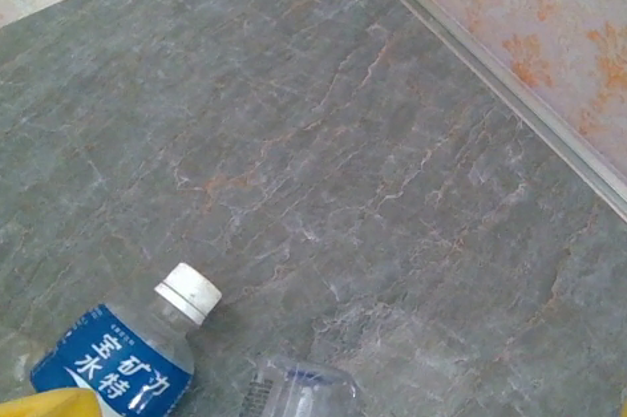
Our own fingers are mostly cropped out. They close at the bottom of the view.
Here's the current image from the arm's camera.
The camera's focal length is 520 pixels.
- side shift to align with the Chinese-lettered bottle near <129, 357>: 4 inches left.
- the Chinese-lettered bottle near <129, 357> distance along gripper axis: 5 inches.
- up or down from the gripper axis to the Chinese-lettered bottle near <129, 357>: Down.
